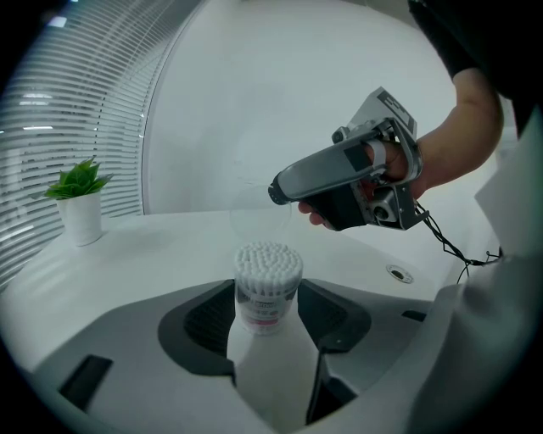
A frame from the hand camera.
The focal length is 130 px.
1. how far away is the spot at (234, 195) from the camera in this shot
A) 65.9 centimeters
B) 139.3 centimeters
A)
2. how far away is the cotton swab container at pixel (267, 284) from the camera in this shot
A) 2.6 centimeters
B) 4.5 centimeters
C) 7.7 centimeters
C)
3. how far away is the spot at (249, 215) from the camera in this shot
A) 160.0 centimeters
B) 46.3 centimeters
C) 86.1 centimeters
B)
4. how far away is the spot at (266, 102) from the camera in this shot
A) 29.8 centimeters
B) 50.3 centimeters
B)
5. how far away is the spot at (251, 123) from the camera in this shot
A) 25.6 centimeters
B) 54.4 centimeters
B)
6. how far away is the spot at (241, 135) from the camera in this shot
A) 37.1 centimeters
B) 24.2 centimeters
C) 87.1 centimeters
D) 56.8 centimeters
D)
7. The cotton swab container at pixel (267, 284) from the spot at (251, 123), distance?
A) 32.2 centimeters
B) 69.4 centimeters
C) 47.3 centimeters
B)
